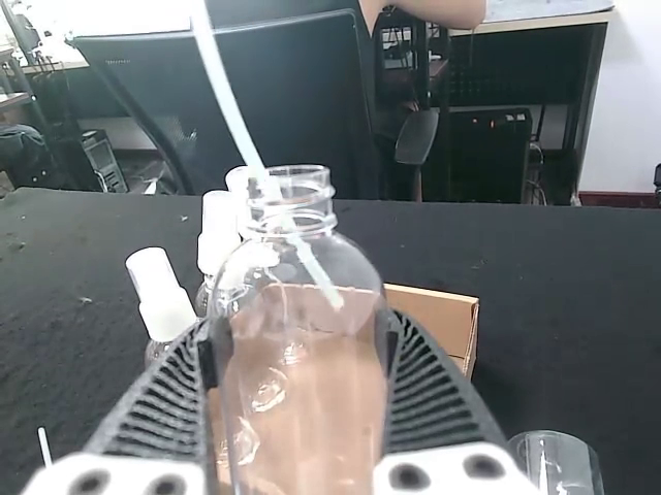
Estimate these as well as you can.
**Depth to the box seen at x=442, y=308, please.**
29.4 centimetres.

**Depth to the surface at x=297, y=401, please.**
11.4 centimetres.

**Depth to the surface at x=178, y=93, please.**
79.7 centimetres.

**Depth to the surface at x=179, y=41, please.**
73.0 centimetres.

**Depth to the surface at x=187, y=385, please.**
9.9 centimetres.

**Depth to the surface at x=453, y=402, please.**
9.3 centimetres.

